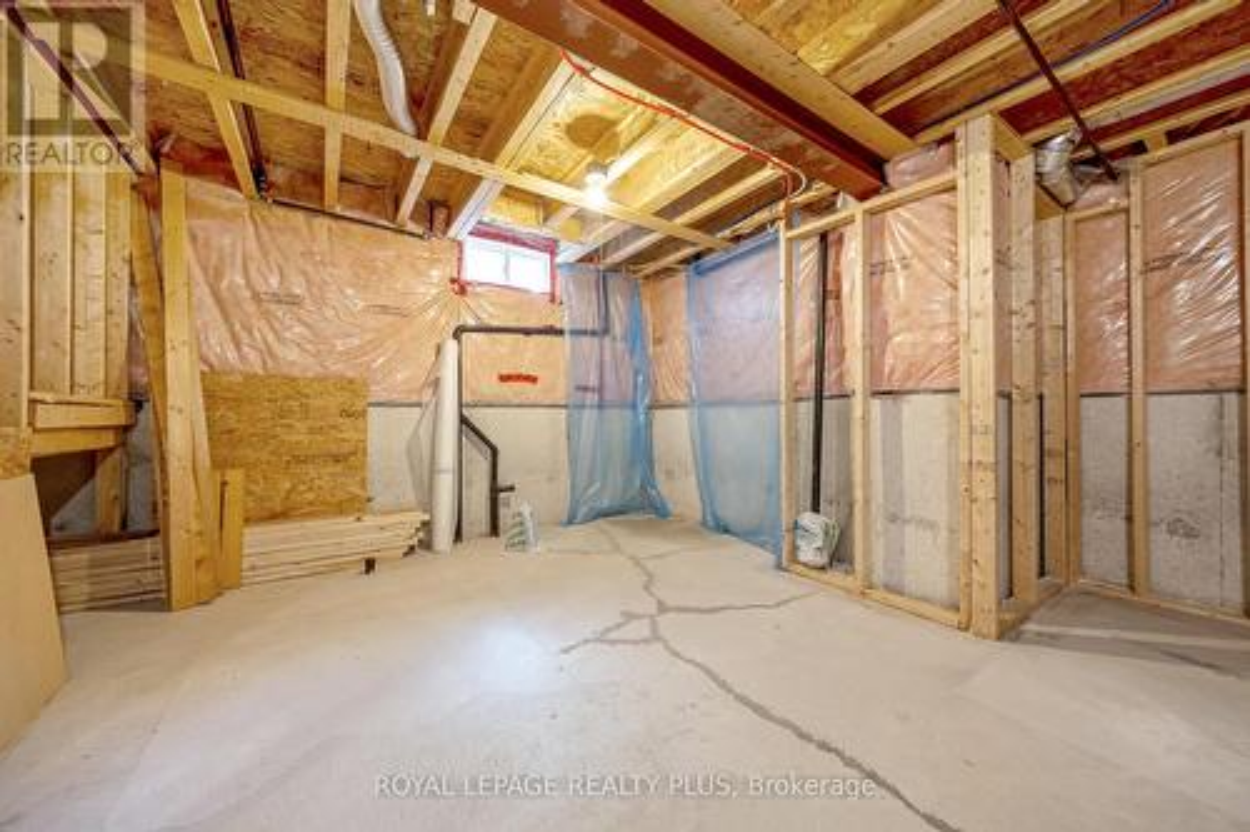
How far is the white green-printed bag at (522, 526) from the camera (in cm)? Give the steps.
Edge pixels: (520, 500), (520, 551)
Real size ~ 38.5 cm
Size in pixels = 551 - 500 = 51 px
Focal length ~ 480 px
Depth = focal length * real size / size in pixels = 480 * 38.5 / 51 = 362.4 cm
